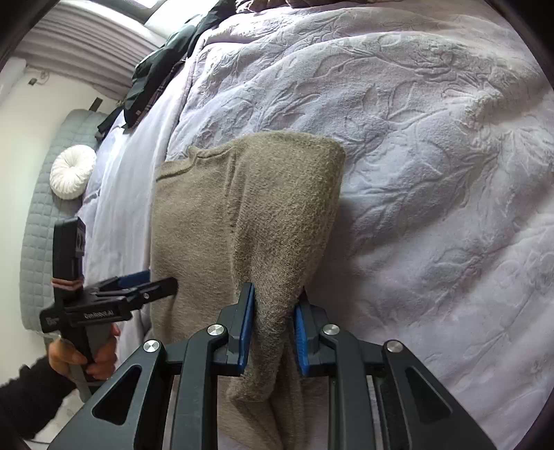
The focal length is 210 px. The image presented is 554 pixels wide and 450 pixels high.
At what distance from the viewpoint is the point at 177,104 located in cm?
35.9

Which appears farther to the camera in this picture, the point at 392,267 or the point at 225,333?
the point at 392,267

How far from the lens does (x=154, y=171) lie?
0.34 meters

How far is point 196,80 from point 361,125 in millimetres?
424

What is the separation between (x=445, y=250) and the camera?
0.10m

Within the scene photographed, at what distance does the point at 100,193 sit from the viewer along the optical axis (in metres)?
0.62

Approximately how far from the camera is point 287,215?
0.11m

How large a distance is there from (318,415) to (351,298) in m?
0.10

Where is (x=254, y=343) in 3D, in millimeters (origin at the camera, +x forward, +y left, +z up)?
(104, 10, -57)

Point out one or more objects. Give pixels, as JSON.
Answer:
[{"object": "black sleeve", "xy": [31, 398]}]

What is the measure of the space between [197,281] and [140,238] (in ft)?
0.73

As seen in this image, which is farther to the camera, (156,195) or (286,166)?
(156,195)

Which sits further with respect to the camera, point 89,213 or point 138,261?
point 89,213

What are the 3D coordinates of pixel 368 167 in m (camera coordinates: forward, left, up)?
(0.133, -0.067, 0.049)

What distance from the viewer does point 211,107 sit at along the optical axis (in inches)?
10.32

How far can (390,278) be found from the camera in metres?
0.12

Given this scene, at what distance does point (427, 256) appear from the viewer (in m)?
0.11

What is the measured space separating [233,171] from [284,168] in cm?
6.0
